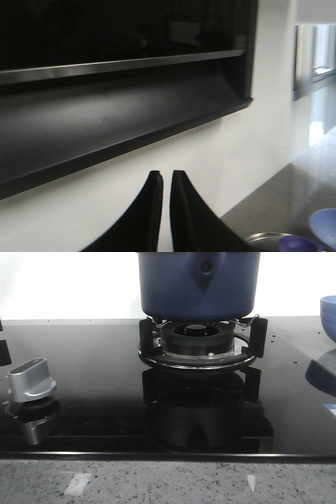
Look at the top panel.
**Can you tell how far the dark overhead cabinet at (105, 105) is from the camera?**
35.4 cm

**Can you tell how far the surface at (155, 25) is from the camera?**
40.2 cm

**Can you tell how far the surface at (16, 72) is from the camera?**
26.3 cm

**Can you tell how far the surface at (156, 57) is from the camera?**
38.7 cm

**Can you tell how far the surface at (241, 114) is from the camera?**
67.1 cm

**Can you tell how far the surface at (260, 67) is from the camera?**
69.5 cm

